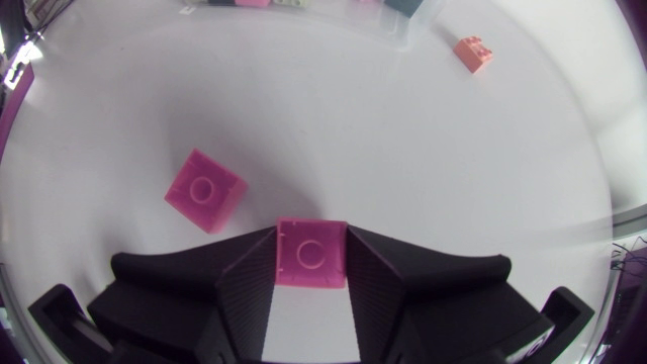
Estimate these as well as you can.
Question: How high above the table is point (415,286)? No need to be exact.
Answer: 8 cm

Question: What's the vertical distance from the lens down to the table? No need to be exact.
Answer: 13 cm

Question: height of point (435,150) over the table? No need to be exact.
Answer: 0 cm

